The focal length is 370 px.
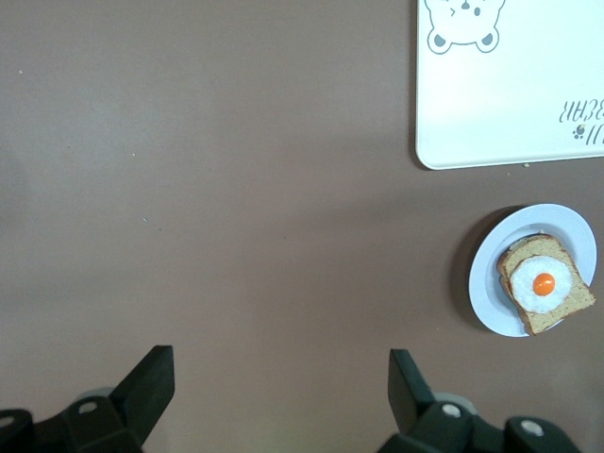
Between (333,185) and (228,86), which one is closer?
(228,86)

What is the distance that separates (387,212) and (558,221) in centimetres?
26.2

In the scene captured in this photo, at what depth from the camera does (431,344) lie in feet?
1.99

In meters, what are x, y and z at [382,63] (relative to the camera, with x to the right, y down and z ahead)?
(0.103, -0.222, 0.484)

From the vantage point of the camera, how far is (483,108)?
0.52 m

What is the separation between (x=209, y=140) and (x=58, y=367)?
1.270ft

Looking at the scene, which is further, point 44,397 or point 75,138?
point 44,397

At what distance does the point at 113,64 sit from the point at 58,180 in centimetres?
15.9

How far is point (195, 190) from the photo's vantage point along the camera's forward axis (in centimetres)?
48.6

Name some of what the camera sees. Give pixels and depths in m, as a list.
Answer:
- plate (486,282): 0.576 m

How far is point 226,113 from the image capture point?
1.536 ft

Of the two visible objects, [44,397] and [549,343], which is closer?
[44,397]

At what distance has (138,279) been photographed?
50.2 cm

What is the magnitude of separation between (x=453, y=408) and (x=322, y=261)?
0.43 m

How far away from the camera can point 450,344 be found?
0.61 meters

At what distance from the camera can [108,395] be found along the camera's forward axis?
11.6cm

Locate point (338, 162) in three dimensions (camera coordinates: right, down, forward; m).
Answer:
(0.046, -0.094, 0.507)

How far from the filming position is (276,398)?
1.911ft
